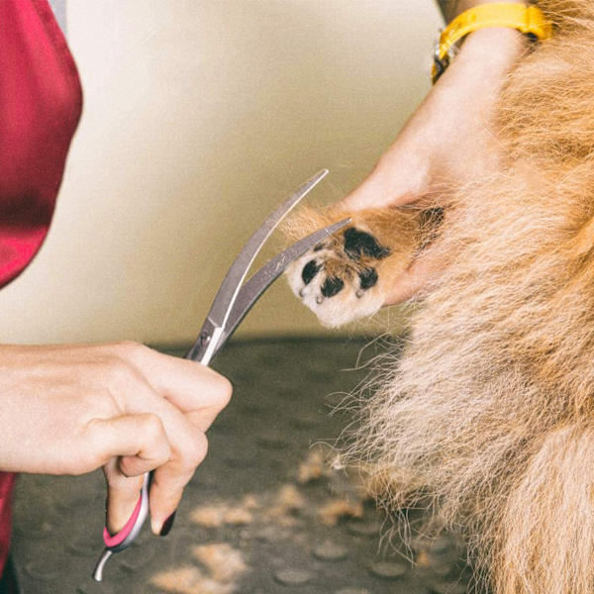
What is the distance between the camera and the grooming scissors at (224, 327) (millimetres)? approx. 414 mm
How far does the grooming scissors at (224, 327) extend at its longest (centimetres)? approx. 19.5 cm
